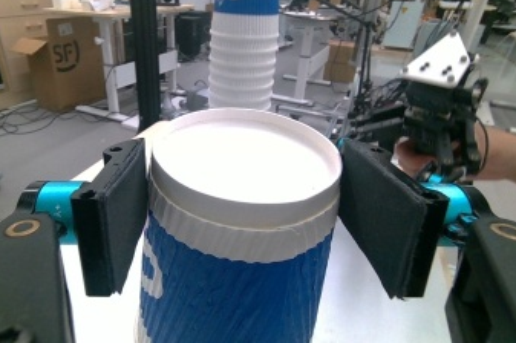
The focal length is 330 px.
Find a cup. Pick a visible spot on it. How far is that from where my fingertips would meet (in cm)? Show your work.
Where the fingertips would meet: pixel (241, 180), depth ~ 11.4 cm
Cup: pixel (245, 166), depth ~ 9.4 cm
Forward = object depth - fingertip depth = 9.4 - 11.4 = -2.0 cm
Right of the fingertips ~ 0.0 cm
Down from the fingertips ~ -0.5 cm
Total distance = sqrt(forward**2 + right**2 + down**2) = sqrt((-2.0)**2 + 0.0**2 + (-0.5)**2) = 2.1 cm
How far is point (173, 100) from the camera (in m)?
2.67
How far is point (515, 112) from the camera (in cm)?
283.2
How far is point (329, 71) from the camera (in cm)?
341.6
